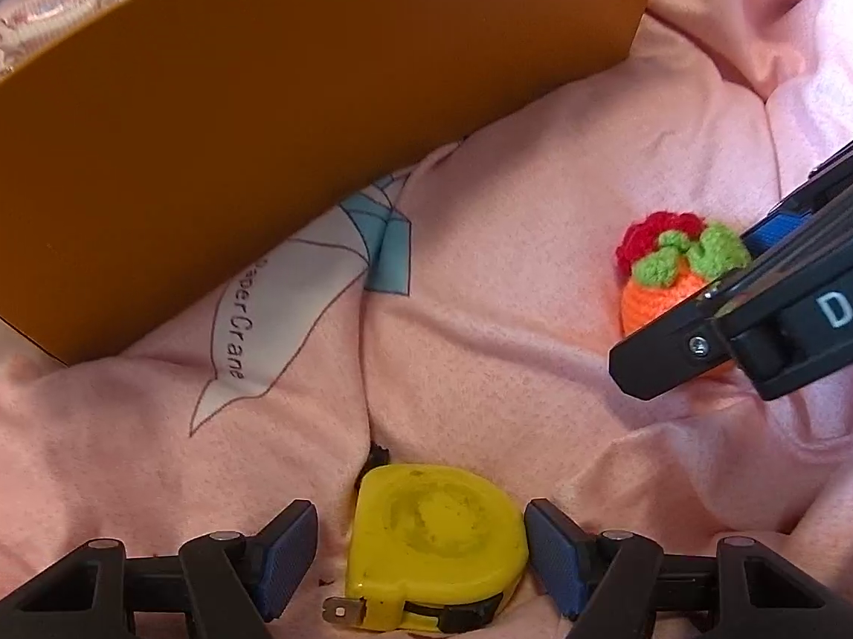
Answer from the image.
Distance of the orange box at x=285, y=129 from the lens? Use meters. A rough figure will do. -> around 0.15 meters
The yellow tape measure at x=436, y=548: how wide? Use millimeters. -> around 46 millimeters
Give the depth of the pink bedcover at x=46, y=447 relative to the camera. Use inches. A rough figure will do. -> around 5 inches
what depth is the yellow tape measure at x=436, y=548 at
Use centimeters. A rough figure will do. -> around 14 centimeters
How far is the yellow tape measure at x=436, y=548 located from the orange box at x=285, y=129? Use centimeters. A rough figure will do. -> around 13 centimeters
